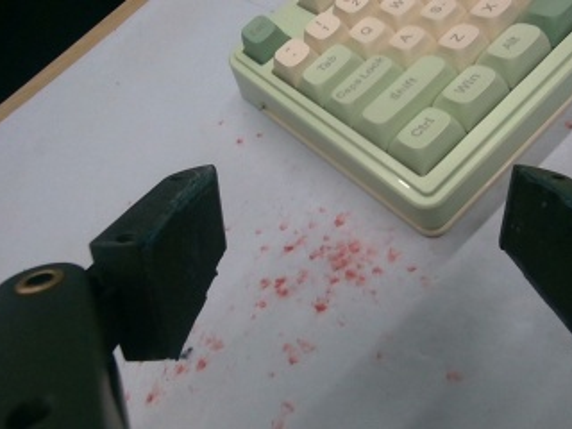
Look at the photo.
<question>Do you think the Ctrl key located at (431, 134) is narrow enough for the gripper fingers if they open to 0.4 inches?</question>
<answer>No.</answer>
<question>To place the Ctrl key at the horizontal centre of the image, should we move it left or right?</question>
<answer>left</answer>
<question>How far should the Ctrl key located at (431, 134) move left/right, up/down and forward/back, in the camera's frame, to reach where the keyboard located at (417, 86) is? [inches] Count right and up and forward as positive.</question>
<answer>-0.1, 0.8, 0.4</answer>
